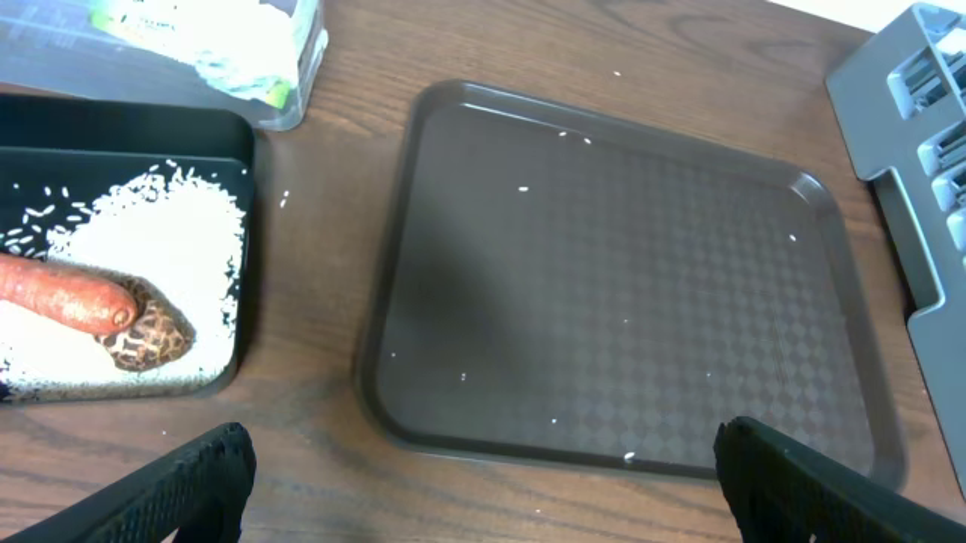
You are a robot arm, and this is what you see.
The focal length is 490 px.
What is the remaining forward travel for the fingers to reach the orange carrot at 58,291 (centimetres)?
14.2
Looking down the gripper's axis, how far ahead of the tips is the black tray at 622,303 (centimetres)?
25.6
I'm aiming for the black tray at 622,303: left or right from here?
right
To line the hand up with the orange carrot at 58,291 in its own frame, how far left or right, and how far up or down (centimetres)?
left: 21.4, down: 4.3
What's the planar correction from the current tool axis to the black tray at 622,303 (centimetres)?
right: 10.4, down: 11.5
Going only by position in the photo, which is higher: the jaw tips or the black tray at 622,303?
the black tray at 622,303
